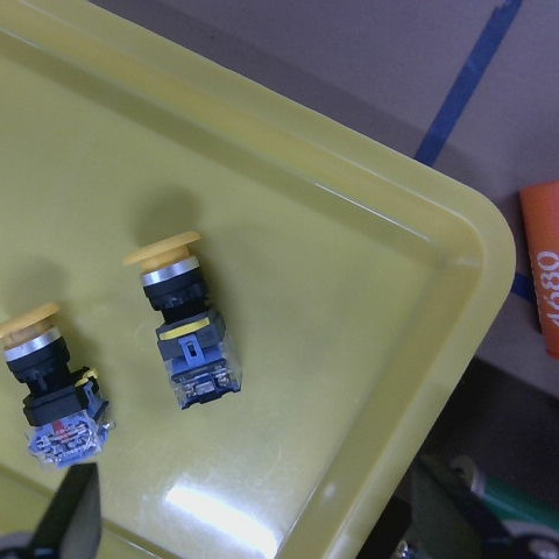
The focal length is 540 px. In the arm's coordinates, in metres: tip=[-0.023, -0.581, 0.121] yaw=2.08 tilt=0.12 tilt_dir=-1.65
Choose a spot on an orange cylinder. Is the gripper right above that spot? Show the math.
Orange cylinder: at (551, 204)
Going straight down, the gripper lands at: (261, 380)
Offset right in the picture: about 0.125 m
Offset up in the picture: about 0.082 m
Picture right, in the arm's axes = (cos(yaw), sin(yaw)) = (cos(2.08), sin(2.08)) = (-0.487, 0.873)
Picture up, in the arm's axes = (-sin(yaw), cos(yaw)) = (-0.873, -0.487)
Move = offset right * picture right + offset up * picture up = 0.125 * (-0.487, 0.873) + 0.082 * (-0.873, -0.487) = (-0.132, 0.069) m
Target = tip + move = (-0.023, -0.581) + (-0.132, 0.069) = (-0.155, -0.512) m
Length of the move = sqrt((-0.132)^2 + 0.069^2) = 0.149 m
Lined up (within 0.02 m)? 0.149 >= 0.02, so no
